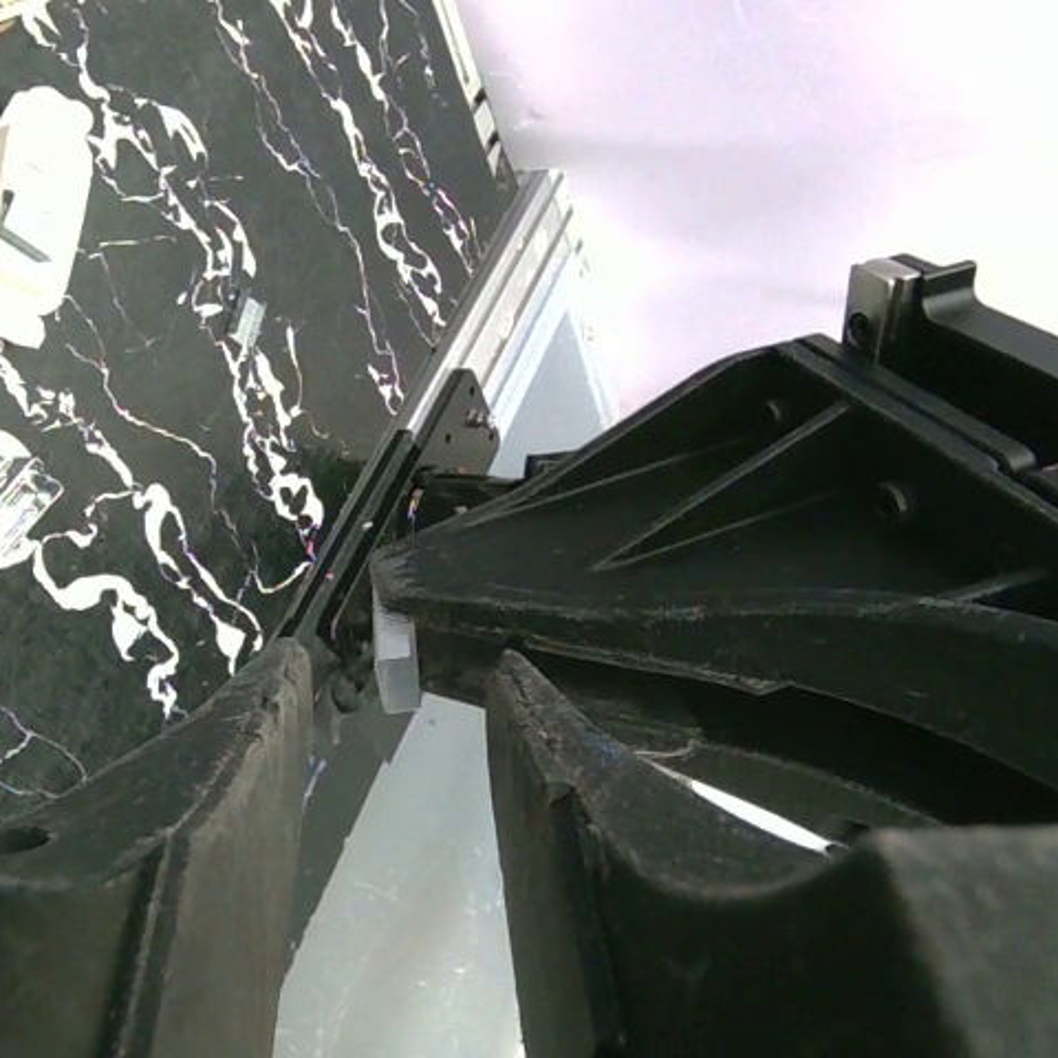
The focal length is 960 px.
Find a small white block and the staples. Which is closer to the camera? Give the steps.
Small white block: pixel (27, 217), depth ≈ 30.5 cm
Staples: pixel (397, 657), depth ≈ 16.1 cm
Compare the depths: 16.1 < 30.5
Closer to the camera: staples
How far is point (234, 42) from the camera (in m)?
0.396
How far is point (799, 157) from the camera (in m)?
0.593
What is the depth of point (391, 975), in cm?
58.5
